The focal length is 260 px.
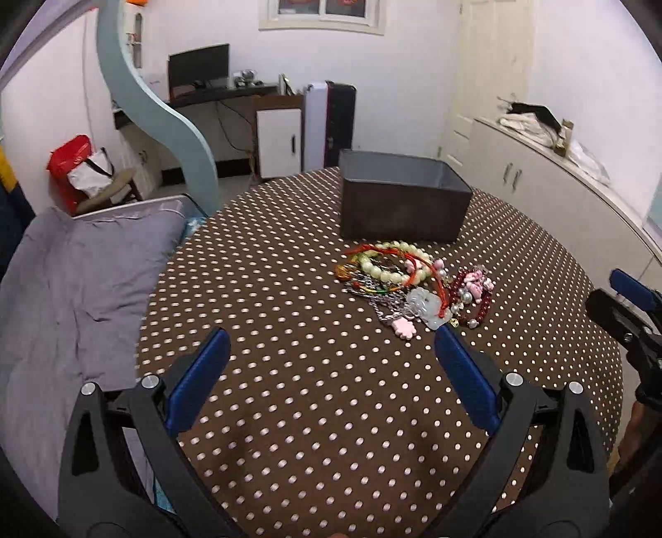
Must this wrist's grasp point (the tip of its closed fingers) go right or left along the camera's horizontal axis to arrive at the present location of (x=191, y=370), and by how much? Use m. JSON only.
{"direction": "left", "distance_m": 0.051}

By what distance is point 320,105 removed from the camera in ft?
4.60

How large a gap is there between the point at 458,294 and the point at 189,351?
0.23m

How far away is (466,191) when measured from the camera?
23.2 centimetres

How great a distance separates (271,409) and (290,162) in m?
1.60

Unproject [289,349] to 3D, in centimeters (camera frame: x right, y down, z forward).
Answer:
(-3.0, 6.5, 16.9)

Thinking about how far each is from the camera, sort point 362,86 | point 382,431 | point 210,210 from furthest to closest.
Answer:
point 362,86, point 210,210, point 382,431

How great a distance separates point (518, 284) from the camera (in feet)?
0.75

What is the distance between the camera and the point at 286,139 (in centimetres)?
144.1

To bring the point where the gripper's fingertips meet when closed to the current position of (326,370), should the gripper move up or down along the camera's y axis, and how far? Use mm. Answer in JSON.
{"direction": "down", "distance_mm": 41}

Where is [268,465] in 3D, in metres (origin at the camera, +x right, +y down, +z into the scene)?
(-0.037, 0.119, 0.107)

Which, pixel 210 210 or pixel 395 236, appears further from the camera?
pixel 210 210

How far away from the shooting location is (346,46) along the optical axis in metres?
1.54

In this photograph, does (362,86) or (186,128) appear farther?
(362,86)

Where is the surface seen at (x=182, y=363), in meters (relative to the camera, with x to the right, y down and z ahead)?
(-0.056, 0.040, 0.078)

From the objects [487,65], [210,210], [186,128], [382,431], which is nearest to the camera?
[382,431]

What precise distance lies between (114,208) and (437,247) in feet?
3.14

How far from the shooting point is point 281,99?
4.156ft

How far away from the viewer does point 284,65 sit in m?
1.56

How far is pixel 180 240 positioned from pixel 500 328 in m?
0.71

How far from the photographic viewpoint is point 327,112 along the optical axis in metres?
1.44

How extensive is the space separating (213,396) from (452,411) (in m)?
0.16

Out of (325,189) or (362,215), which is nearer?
(362,215)

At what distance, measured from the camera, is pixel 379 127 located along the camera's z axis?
2.06 meters

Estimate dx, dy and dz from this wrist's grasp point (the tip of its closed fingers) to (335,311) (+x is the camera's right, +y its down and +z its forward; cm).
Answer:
(0.3, 0.8, 6.7)

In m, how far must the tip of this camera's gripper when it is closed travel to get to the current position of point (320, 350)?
0.05

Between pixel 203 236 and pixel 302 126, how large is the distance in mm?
1411
